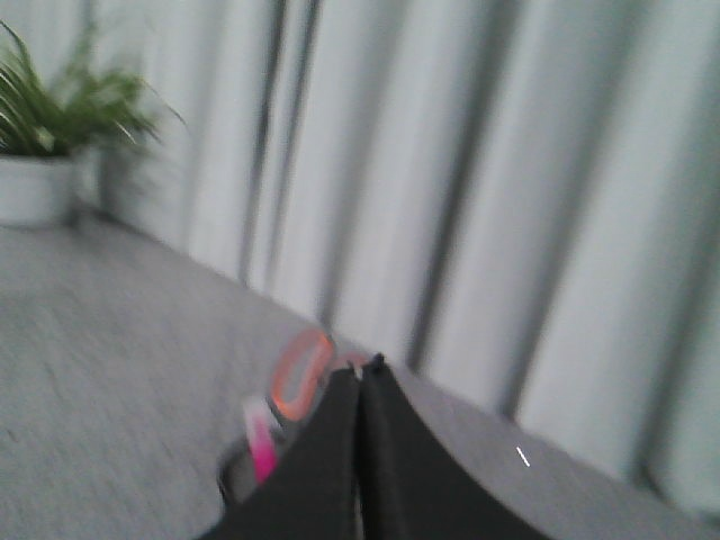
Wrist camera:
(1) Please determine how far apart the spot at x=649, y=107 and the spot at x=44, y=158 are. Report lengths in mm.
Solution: 977 mm
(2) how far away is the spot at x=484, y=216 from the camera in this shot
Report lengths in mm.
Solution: 616 mm
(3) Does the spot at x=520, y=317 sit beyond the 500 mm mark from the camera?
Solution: yes
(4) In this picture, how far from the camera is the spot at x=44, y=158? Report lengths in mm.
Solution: 1006 mm
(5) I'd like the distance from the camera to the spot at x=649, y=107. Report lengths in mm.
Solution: 513 mm
